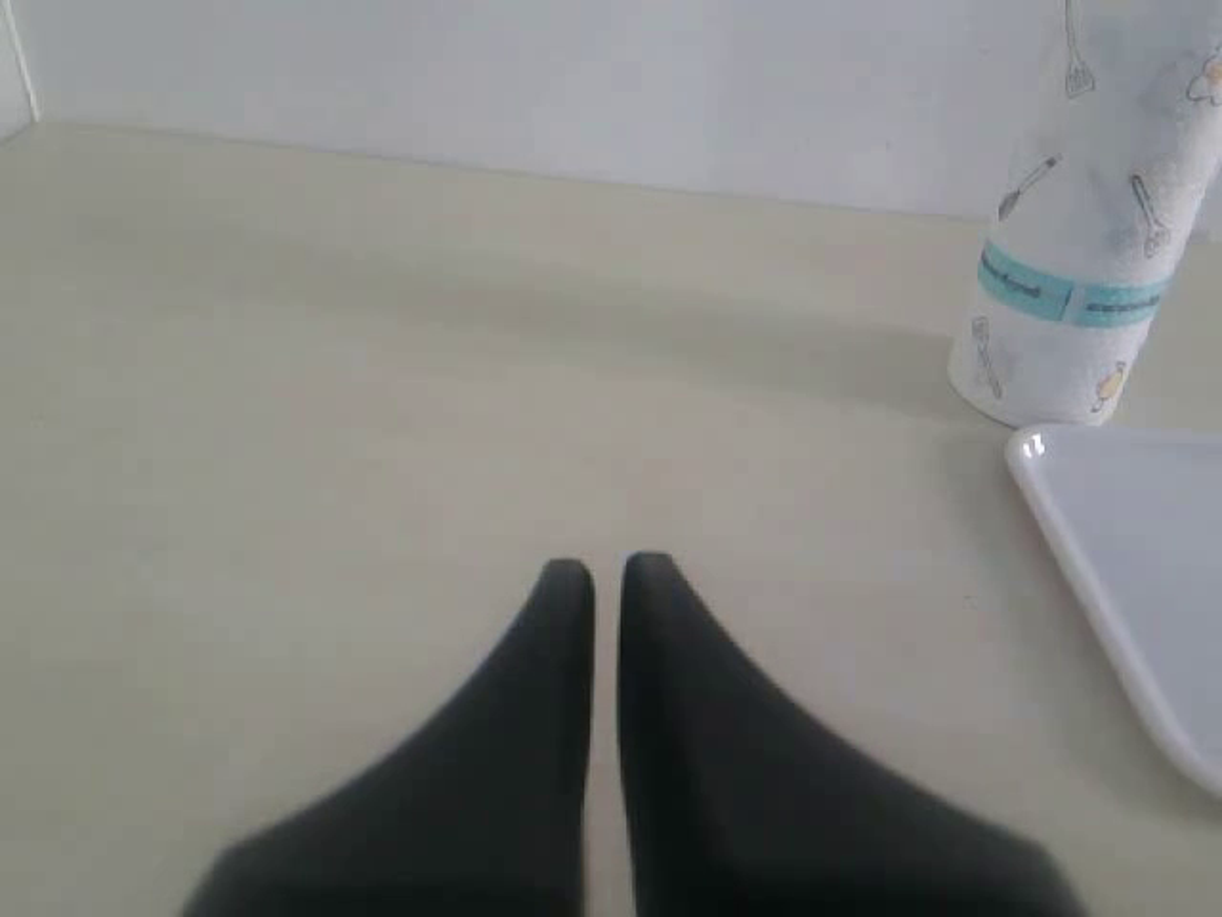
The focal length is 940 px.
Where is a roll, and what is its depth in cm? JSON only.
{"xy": [1100, 211], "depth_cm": 38.8}
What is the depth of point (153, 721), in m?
0.277
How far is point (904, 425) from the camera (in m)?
0.430
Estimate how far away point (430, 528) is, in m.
0.352
